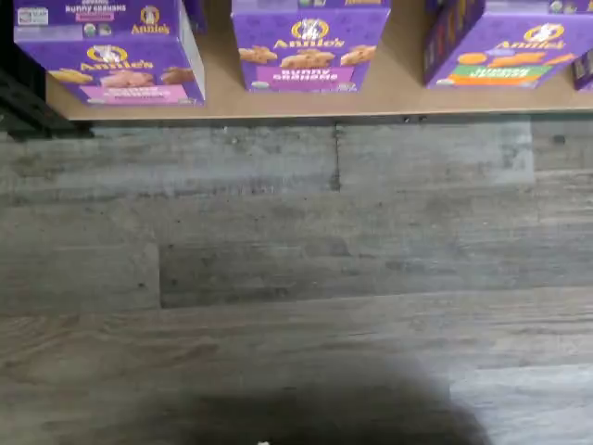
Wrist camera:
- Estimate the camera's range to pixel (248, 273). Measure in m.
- around 0.729 m
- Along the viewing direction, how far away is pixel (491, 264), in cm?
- around 74.3 cm
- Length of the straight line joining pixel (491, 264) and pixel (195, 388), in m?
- around 0.417 m
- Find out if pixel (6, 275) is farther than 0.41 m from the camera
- yes
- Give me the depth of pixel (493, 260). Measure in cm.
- around 74.3 cm
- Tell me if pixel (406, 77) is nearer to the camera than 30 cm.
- no
